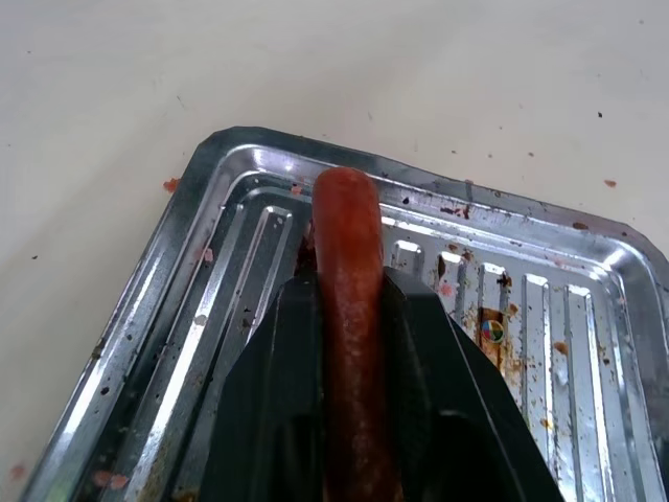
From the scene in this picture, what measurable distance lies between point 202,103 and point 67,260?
0.069 metres

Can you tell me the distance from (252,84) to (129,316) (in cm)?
9.6

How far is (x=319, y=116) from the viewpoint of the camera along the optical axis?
15.0 centimetres

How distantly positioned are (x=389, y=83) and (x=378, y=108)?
0.016 metres

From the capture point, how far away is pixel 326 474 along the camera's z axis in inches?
2.72

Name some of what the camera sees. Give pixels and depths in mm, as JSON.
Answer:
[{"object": "ridged silver tray", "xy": [235, 152], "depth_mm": 122}, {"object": "reddish-brown sausage", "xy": [347, 252], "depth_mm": 89}]

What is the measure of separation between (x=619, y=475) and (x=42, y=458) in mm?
133

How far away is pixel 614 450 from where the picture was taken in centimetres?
10.6

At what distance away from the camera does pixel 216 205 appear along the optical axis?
0.392 feet

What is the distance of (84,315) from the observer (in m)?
0.101

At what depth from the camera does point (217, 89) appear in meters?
0.147

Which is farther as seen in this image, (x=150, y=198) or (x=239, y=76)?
(x=239, y=76)

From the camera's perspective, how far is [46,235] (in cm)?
11.0

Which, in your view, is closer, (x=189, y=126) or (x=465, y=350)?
(x=465, y=350)

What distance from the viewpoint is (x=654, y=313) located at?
0.117 metres

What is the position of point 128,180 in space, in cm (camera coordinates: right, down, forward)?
(-5.9, -2.1, 12.3)

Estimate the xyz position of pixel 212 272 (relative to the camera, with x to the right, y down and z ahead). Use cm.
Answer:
(-3.1, 0.6, 11.1)

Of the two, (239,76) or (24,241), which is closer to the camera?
(24,241)
